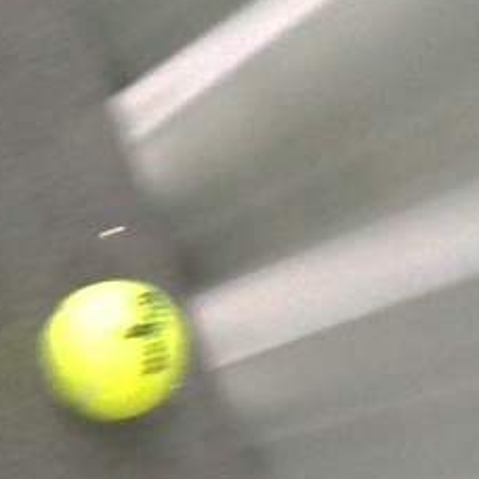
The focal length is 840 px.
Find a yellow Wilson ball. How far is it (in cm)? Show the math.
Location: (116, 339)
Endpoints: (94, 287), (136, 414)
Apparent size = √((136 − 94)² + (414 − 287)²) = 134 px
True size ≈ 6.9 cm
Depth = focal length × true size / apparent size = 840 × 6.9 / 134 = 43.3 cm
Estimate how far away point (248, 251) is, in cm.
54.9
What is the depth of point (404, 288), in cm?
44.0
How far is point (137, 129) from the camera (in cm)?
54.2
